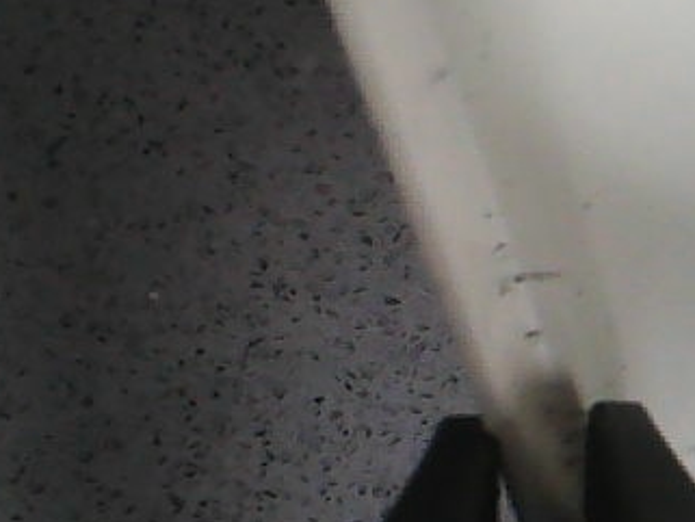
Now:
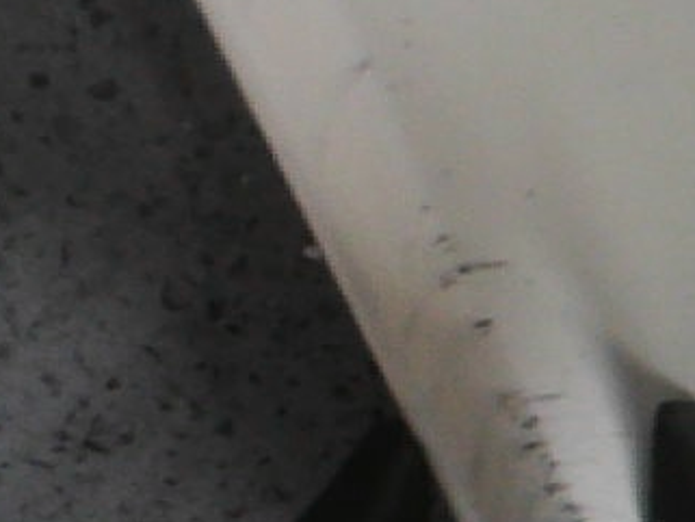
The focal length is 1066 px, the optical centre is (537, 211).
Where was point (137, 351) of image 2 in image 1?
[39, 356]
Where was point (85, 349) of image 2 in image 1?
[6, 355]
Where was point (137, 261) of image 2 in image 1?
[48, 301]
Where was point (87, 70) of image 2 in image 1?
[39, 193]
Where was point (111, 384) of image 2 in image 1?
[18, 377]
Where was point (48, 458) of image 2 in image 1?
out of view
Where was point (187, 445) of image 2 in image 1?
[60, 416]
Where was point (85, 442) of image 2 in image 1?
out of view
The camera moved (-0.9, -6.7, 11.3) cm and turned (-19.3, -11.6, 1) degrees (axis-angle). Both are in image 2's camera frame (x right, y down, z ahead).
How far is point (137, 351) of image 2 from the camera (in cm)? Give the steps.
Same point in image 1: (39, 356)
Lens distortion: small
With the camera's turn undone = (39, 356) rotated by (19.3, 11.6, -1) degrees = (280, 1)
Shift in y = 1 - 351 = -350 px
Pixels from centre = 1 - 211 = -210 px
Depth = (focal length * move down - pixels from centre * move ahead) / shift = (1066 * (-6.7) - (-210) * 11.3) / (-350) = (-7142.2 - (-2373)) / (-350) = -4769.2 / (-350) = 13.6 cm
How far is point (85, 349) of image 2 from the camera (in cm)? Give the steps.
Same point in image 1: (6, 355)
Lens distortion: small
With the camera's turn undone = (6, 355) rotated by (19.3, 11.6, -1) degrees = (251, 1)
Shift in y = 1 - 349 = -348 px
Pixels from centre = 1 - 211 = -210 px
Depth = (focal length * move down - pixels from centre * move ahead) / shift = (1066 * (-6.7) - (-210) * 11.3) / (-348) = (-7142.2 - (-2373)) / (-348) = -4769.2 / (-348) = 13.7 cm
